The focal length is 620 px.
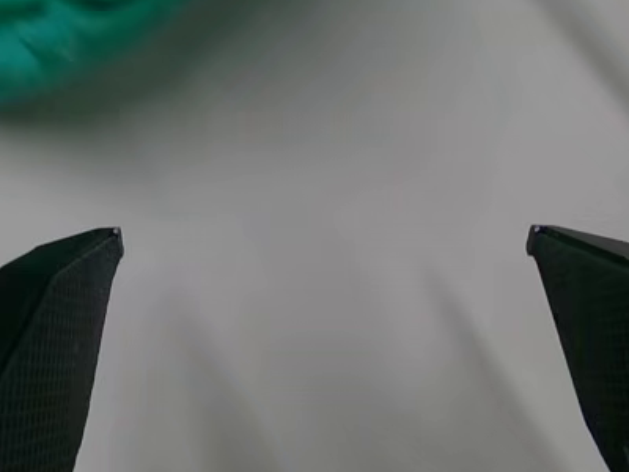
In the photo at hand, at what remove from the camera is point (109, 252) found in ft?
0.316

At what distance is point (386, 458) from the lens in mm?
168

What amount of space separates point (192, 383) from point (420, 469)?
6.3 centimetres

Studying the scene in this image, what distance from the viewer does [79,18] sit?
151 mm

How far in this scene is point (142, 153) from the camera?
171 millimetres

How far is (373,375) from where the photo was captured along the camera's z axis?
0.562 feet

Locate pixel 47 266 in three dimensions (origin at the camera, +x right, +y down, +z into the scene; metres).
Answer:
(-0.034, 0.004, 0.077)

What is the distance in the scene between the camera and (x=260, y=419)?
0.163 m

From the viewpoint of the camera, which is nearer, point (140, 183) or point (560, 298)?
point (560, 298)

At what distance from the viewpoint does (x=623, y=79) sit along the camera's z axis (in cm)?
20.5

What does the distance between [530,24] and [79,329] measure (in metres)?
0.179

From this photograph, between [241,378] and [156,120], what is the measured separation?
7.5 cm

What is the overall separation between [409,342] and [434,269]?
2.1 cm

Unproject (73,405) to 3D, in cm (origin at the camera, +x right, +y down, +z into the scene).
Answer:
(-3.0, 2.1, 7.8)

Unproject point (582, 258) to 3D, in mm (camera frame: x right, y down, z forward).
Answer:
(38, 3, 92)

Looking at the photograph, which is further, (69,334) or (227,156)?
(227,156)

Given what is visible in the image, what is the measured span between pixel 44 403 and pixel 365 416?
4.48 inches

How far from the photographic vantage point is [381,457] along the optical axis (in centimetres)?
16.8

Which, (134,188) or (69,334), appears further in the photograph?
(134,188)

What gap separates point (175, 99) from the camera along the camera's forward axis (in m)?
0.176
